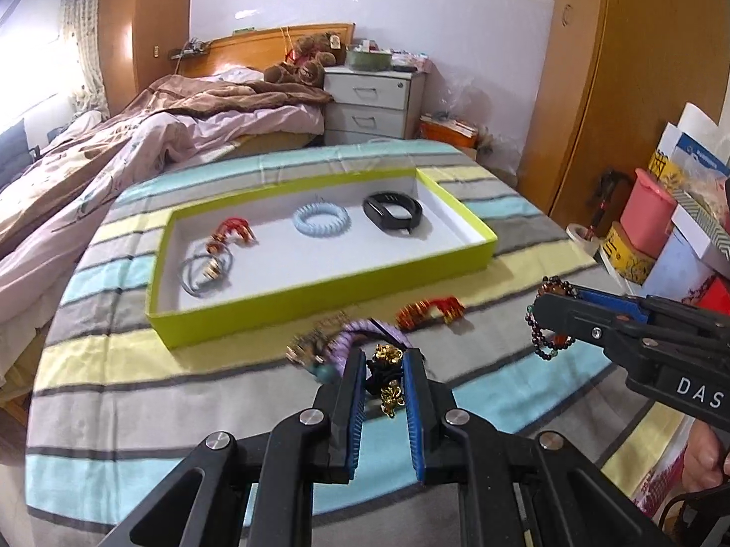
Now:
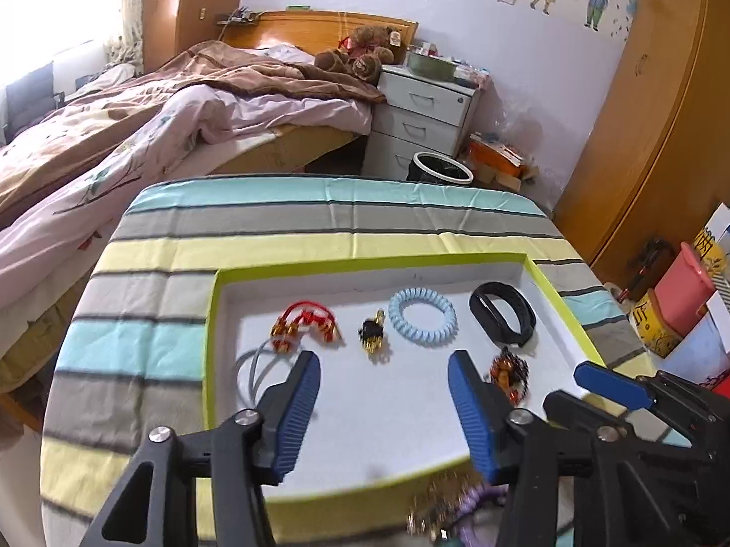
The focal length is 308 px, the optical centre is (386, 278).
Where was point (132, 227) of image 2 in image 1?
[117, 214]
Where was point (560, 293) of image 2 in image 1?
[461, 198]
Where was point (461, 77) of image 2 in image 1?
[399, 64]
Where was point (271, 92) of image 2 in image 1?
[225, 109]
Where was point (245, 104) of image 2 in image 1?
[204, 123]
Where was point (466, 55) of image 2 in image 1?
[404, 44]
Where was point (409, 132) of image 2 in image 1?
[359, 124]
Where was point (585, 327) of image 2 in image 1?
[484, 218]
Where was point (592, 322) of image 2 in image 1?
[496, 216]
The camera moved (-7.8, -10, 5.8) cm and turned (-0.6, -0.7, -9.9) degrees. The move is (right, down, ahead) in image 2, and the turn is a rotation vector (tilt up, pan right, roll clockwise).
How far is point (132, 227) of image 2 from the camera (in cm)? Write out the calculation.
Same point in image 1: (117, 214)
Lens distortion: too large to triangulate
Estimated depth ≈ 24.0 cm
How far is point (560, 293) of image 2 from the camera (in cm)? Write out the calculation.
Same point in image 1: (461, 198)
Lens distortion: too large to triangulate
Estimated depth ≈ 30.5 cm
